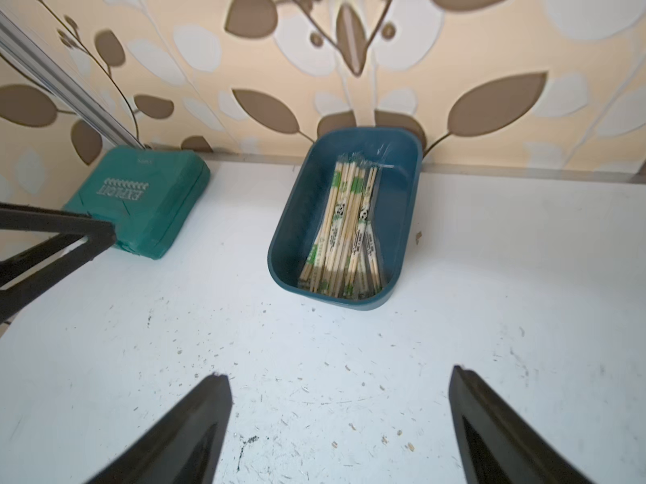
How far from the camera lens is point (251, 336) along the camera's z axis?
367mm

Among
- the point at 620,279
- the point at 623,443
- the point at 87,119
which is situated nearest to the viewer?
the point at 623,443

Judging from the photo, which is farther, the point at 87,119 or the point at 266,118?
the point at 87,119

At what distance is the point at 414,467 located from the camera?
25.6 cm

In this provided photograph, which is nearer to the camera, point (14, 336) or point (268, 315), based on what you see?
point (268, 315)

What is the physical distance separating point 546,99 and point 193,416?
1.380 feet

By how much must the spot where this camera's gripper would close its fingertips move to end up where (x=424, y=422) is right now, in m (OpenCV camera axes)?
(0.098, 0.120, 0.174)

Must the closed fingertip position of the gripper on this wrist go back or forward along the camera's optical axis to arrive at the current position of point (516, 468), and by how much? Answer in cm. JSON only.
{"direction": "back", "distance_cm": 3.4}

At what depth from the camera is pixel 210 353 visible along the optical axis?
1.221 feet

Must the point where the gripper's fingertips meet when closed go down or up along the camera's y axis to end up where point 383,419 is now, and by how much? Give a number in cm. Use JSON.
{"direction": "down", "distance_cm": 12.2}

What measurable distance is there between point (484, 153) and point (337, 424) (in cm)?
38.1

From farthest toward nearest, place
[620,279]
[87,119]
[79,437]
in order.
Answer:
[87,119] > [79,437] > [620,279]

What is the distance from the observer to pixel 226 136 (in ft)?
1.708

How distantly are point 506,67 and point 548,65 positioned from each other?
0.039m

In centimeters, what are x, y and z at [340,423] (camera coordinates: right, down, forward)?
(2.0, 18.0, 29.1)

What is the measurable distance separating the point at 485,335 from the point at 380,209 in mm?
199

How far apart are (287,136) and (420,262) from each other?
0.978 ft

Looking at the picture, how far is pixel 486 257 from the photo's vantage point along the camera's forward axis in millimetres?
328

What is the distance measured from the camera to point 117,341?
1.393 feet

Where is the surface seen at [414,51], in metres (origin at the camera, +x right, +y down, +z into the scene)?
(0.104, -0.202, 0.301)

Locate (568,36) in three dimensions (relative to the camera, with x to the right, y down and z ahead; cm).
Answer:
(24.0, -18.7, 25.2)

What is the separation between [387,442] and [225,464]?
179mm

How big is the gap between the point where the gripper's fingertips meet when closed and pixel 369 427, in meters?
0.230

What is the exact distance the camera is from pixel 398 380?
29.4 cm

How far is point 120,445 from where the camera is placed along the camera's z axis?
0.350m

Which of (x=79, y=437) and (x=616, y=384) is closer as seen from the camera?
(x=616, y=384)

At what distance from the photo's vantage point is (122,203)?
49.0cm
